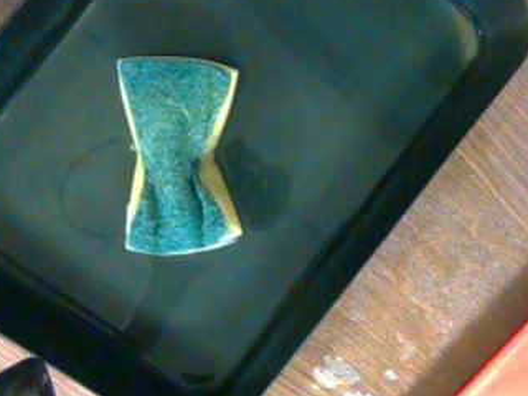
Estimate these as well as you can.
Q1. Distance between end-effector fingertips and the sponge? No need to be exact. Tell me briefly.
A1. About 7 inches from the sponge.

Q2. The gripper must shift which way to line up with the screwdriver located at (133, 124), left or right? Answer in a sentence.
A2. I can't see the screwdriver here.

